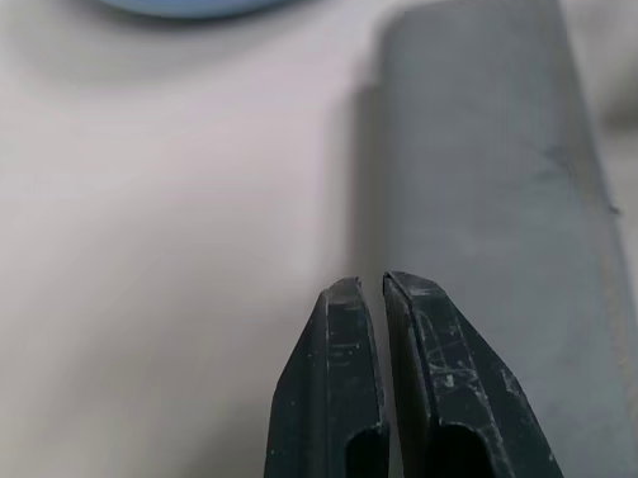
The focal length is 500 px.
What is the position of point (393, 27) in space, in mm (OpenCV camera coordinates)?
(23, -65, 153)

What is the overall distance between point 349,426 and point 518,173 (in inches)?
3.23

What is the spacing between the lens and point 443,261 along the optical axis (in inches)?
4.46

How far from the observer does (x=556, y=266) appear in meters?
0.106

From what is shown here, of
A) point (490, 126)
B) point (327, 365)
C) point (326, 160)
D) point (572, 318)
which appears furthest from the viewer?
point (326, 160)

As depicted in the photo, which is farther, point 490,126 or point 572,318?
point 490,126

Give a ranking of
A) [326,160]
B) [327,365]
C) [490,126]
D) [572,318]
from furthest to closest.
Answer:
[326,160], [490,126], [572,318], [327,365]

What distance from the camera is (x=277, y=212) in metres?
0.155

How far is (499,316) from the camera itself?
0.103 m

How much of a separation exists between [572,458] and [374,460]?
0.047 m

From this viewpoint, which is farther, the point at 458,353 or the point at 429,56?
the point at 429,56

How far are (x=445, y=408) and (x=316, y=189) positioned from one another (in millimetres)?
103

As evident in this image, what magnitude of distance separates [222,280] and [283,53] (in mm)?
92

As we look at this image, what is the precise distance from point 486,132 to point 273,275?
0.070m

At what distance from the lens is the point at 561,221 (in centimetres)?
11.1

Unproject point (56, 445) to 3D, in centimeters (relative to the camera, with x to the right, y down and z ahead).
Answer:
(-6.9, 5.4, 13.0)

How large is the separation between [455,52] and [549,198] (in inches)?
2.10

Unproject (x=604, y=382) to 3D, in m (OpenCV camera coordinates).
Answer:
(0.054, 0.027, 0.094)

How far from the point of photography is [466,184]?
0.394 ft

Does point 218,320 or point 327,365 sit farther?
point 218,320

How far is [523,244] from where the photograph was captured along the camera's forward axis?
10.9 cm

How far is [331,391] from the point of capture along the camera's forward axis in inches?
2.55

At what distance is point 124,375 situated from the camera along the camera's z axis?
0.448 feet
